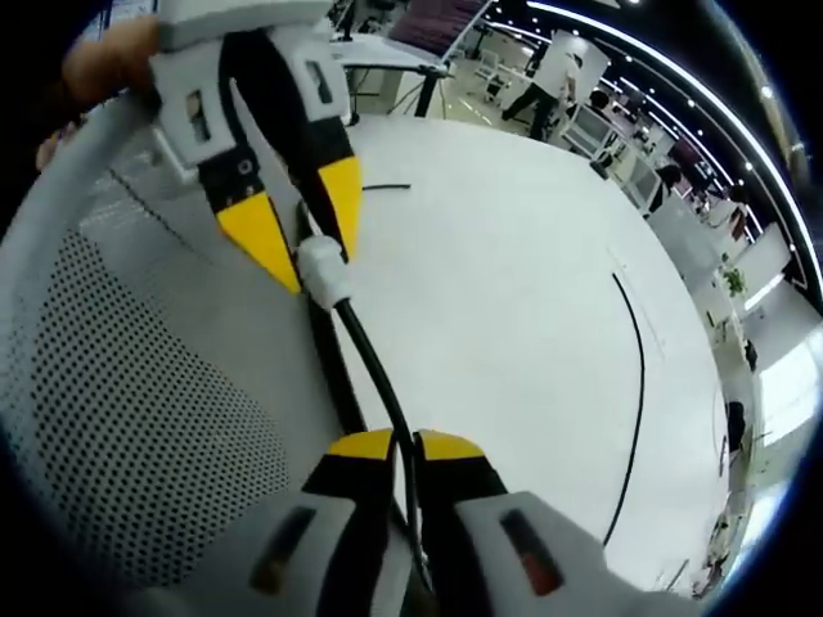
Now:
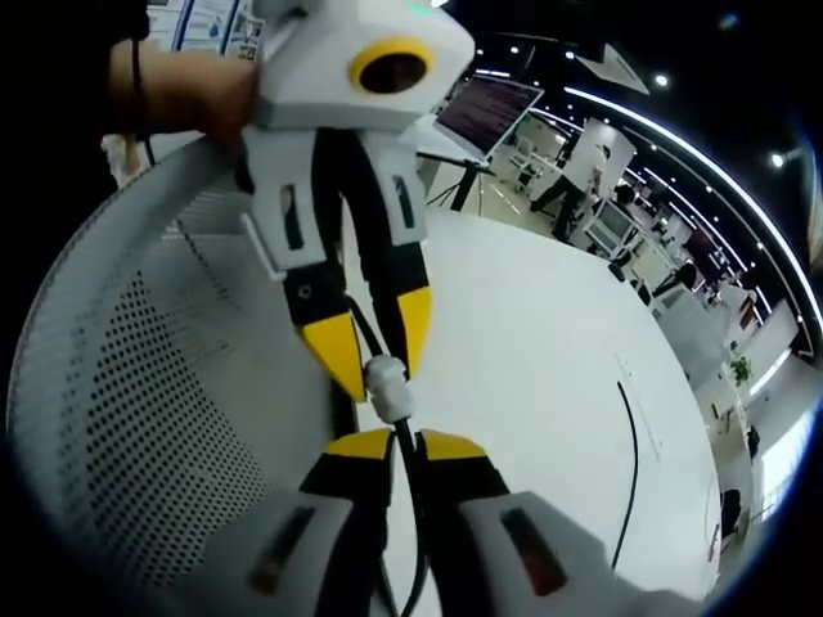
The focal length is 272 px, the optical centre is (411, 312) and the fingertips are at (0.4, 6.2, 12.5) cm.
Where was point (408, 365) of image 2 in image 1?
[343, 244]
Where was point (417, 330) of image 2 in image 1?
[346, 204]
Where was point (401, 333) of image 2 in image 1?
[329, 208]
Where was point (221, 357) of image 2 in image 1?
[186, 301]
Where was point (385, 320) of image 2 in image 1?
[311, 198]
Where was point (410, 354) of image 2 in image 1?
[343, 229]
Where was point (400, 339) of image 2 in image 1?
[329, 215]
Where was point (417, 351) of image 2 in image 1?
[350, 226]
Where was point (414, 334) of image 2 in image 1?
[344, 208]
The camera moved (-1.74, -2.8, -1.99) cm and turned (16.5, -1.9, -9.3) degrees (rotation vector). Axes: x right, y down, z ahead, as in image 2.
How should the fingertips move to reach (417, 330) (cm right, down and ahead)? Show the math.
In image 1: (346, 204)
Lens distortion: too large to triangulate
Depth by eye ≈ 13.2 cm
Right of the camera = (x - centre x) · depth / focal length = (417 - 411) · 13.2 / 272 = 0.3 cm
Down from the camera = (y - centre y) · depth / focal length = (330 - 312) · 13.2 / 272 = 0.9 cm
Offset = (right, down, depth) - fingertips = (0.3, 0.9, 13.2) - (0.4, 6.2, 12.5) = (-0.1, -5.3, 0.7) cm
Between the fingers? no
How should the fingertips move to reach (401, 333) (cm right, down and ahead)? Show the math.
In image 1: (329, 208)
Lens distortion: too large to triangulate
Depth by eye ≈ 13.2 cm
Right of the camera = (x - centre x) · depth / focal length = (401 - 411) · 13.2 / 272 = -0.5 cm
Down from the camera = (y - centre y) · depth / focal length = (333 - 312) · 13.2 / 272 = 1.0 cm
Offset = (right, down, depth) - fingertips = (-0.5, 1.0, 13.2) - (0.4, 6.2, 12.5) = (-0.9, -5.2, 0.7) cm
Between the fingers? no
